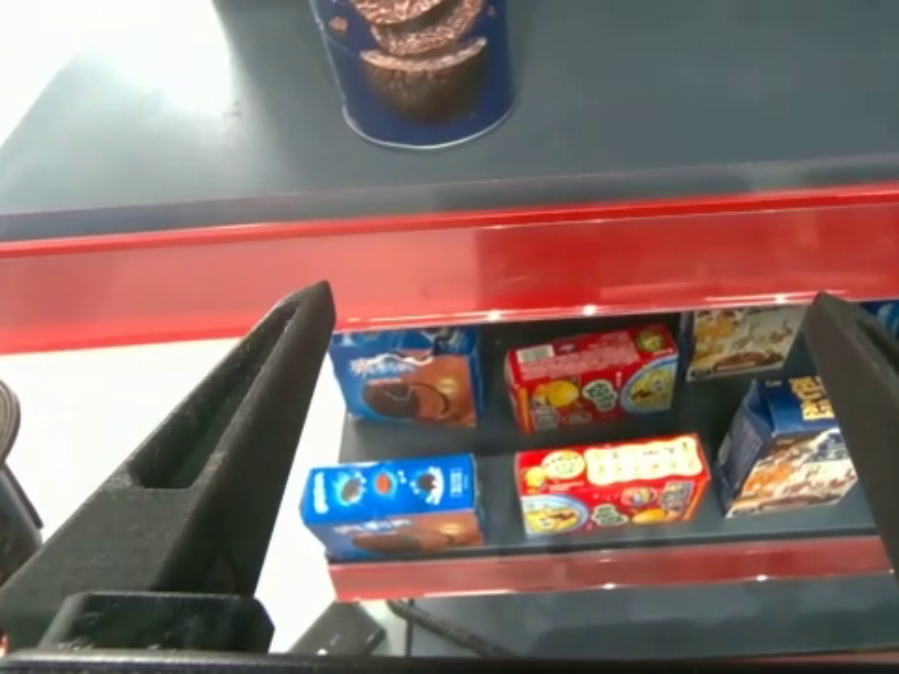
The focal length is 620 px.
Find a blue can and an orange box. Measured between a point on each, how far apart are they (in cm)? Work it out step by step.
Blue can: pixel (418, 49), depth ≈ 19.6 cm
Orange box: pixel (622, 483), depth ≈ 48.5 cm
Gap across the image ≈ 23.5 cm
Depth gap = 48.5 - 19.6 = 28.9 cm
Total distance = √(gap across the image² + depth gap²) = √(23.5² + 28.9²) = 37.2 cm
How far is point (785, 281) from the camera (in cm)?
22.1
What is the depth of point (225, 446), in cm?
8.3
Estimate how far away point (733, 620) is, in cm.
79.2
